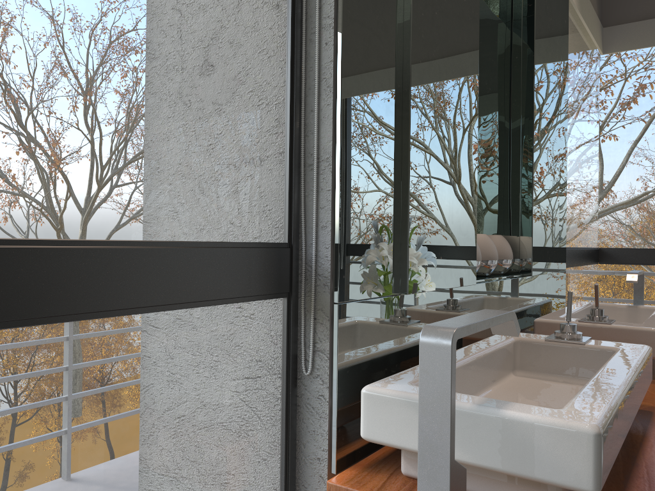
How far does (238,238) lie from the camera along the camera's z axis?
5.07m

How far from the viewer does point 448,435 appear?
2.06 feet

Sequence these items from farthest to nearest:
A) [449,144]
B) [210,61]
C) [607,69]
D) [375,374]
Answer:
[607,69] → [210,61] → [449,144] → [375,374]

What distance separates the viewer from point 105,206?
114 inches

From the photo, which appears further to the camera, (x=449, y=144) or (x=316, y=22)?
(x=449, y=144)

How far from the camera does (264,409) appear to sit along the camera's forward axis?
15.2ft

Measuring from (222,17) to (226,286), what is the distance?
5014mm

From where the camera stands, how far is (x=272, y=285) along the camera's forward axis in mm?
934

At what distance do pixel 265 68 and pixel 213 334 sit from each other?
2463mm

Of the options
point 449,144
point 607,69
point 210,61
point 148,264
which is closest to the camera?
point 148,264

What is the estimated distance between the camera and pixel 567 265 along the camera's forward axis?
2.56 m

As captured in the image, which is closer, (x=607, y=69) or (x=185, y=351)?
(x=185, y=351)

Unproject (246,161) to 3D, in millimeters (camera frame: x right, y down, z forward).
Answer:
(-762, -739, 5345)

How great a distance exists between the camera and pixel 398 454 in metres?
1.01

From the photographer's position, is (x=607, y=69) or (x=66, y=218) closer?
(x=66, y=218)

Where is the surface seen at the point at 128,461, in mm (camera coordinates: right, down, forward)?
(-1851, 2065, 5286)

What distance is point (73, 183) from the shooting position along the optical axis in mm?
2875

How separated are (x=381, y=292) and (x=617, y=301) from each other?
22.9ft

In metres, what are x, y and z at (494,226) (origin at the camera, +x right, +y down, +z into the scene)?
(0.58, -0.05, 1.98)

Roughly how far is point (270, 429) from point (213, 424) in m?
0.53

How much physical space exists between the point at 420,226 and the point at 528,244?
35.0 inches

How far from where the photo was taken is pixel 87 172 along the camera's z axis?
9.50 ft

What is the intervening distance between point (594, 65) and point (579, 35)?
1.54m
